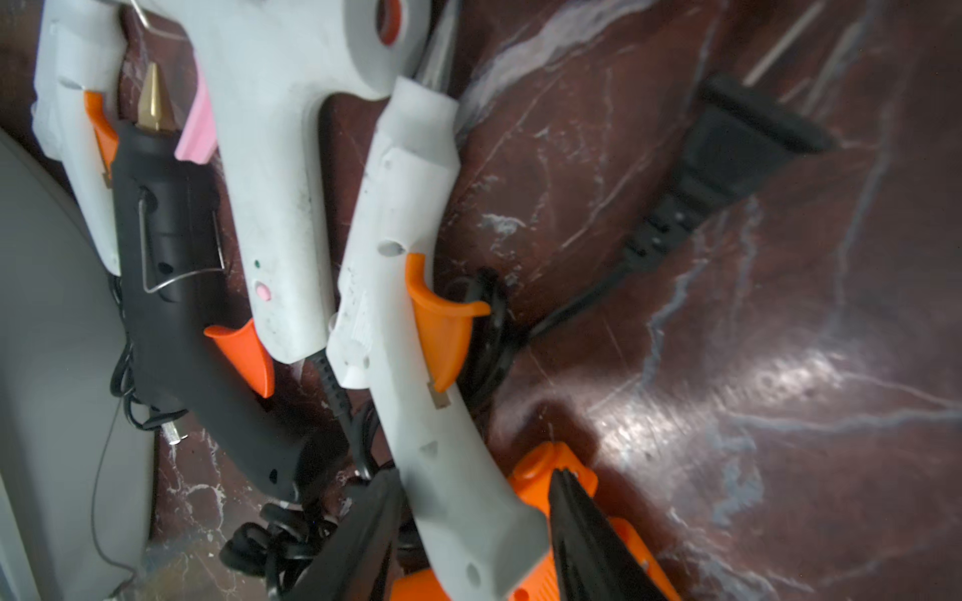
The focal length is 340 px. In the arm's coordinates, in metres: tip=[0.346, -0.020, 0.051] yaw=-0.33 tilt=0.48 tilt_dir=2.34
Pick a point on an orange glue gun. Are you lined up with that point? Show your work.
Orange glue gun: at (541, 464)
Spot straight below the gripper: (474, 488)
Gap right in the image ~ 0.013 m
Gap up in the image ~ -0.007 m (measured parallel to the ground, though from here the point appears above the landing spot)
Image right, in the arm's axes = (cos(yaw), sin(yaw)) = (cos(-0.33), sin(-0.33)) = (0.946, -0.324)
Image up, in the arm's axes = (-sin(yaw), cos(yaw)) = (0.324, 0.946)
Move = gap right * image right + gap up * image up = 0.013 * (0.946, -0.324) + (-0.007) * (0.324, 0.946) = (0.010, -0.011) m
Target = tip + move = (0.346, -0.020) + (0.010, -0.011) = (0.356, -0.031) m
Length of the move = sqrt(0.010**2 + (-0.011)**2) = 0.015 m
Lined up (within 0.02 m)? 0.015 < 0.02, so yes
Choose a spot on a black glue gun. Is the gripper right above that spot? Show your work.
Black glue gun: at (172, 291)
Spot straight below the gripper: (474, 488)
Gap right in the image ~ -0.168 m
Gap up in the image ~ 0.033 m
Image right, in the arm's axes = (cos(yaw), sin(yaw)) = (cos(-0.33), sin(-0.33)) = (0.946, -0.324)
Image up, in the arm's axes = (-sin(yaw), cos(yaw)) = (0.324, 0.946)
Move = gap right * image right + gap up * image up = -0.168 * (0.946, -0.324) + 0.033 * (0.324, 0.946) = (-0.148, 0.086) m
Target = tip + move = (0.346, -0.020) + (-0.148, 0.086) = (0.198, 0.066) m
Length of the move = sqrt((-0.148)**2 + 0.086**2) = 0.171 m
Lined up (within 0.02 m)? 0.171 >= 0.02, so no
